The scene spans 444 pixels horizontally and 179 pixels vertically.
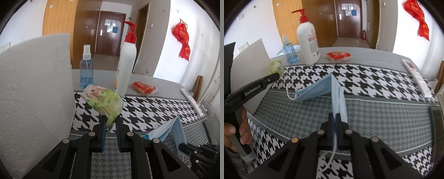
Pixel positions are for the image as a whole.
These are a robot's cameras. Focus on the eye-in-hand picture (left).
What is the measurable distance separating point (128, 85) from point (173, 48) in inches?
49.68

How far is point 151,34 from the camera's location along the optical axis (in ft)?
3.650

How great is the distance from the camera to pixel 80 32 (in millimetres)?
1083

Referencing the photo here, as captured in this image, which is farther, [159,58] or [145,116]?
[159,58]

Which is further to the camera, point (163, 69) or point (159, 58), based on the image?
point (163, 69)

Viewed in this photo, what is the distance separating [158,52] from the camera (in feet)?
3.349

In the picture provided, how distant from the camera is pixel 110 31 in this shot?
2700 millimetres

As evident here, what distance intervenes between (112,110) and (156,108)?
184mm

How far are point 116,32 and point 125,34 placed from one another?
391mm

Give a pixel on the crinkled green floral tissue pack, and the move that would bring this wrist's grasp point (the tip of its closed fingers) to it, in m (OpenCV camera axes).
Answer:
(102, 99), offset (-0.010, -0.030, -0.022)

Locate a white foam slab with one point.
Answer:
(35, 88)

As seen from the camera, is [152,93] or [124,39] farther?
[124,39]

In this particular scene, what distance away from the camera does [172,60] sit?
0.998 m

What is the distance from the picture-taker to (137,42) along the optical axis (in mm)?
2081

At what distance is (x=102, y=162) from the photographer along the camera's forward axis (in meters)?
0.108

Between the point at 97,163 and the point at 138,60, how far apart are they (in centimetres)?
202.2

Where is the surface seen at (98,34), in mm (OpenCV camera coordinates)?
(-496, -2509, 2747)

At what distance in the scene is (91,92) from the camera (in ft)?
0.391

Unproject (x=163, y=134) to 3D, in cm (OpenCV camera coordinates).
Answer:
(9.8, 7.1, 12.3)
